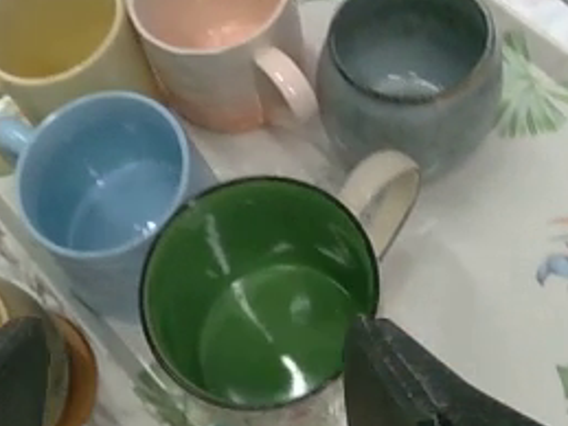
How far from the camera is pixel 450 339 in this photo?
1.485ft

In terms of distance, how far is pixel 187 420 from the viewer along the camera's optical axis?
450 millimetres

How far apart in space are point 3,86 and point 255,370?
0.198m

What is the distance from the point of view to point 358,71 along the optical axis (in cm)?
44.8

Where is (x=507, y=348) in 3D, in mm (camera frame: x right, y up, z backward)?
(114, -69, -448)

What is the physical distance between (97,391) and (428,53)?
254 millimetres

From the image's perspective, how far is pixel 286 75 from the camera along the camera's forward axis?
1.428 feet

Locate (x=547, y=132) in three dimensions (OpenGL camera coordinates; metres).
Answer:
(0.148, 0.045, -0.497)

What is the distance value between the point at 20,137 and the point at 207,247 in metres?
0.119

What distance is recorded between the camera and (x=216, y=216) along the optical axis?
39.1 centimetres

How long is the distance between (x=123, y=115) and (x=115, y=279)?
0.088 m

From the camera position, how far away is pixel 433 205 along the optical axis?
19.04 inches

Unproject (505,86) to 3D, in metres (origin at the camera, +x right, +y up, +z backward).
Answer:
(0.129, 0.073, -0.513)

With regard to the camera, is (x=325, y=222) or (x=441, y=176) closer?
(x=325, y=222)

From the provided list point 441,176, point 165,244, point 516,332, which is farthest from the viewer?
point 441,176

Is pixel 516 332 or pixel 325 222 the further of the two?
pixel 516 332

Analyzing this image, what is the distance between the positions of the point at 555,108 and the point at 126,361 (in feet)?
0.924

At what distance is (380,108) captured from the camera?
0.418m

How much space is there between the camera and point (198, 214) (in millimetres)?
382

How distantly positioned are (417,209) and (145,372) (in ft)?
0.569

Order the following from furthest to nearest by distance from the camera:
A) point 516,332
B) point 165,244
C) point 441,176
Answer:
point 441,176
point 516,332
point 165,244

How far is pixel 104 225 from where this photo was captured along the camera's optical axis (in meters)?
0.494
